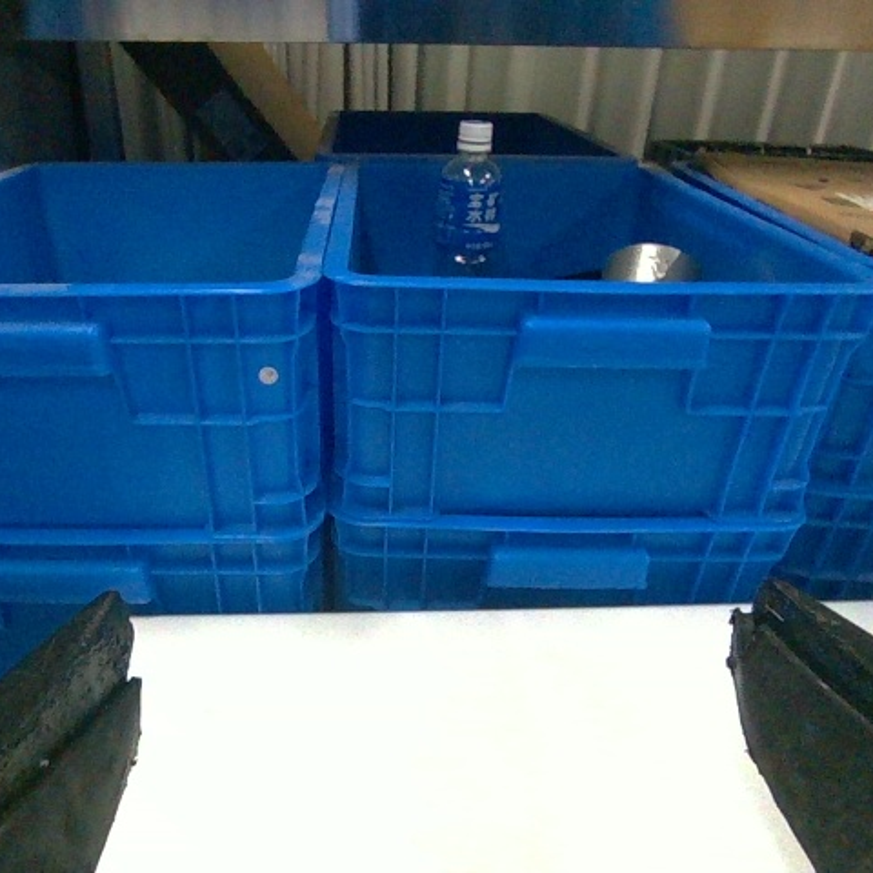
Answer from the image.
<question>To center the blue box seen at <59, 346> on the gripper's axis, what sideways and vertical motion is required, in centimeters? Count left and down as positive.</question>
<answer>[16.6, 7.3]</answer>
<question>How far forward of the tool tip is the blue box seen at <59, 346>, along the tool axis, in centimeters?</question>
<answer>27.4</answer>
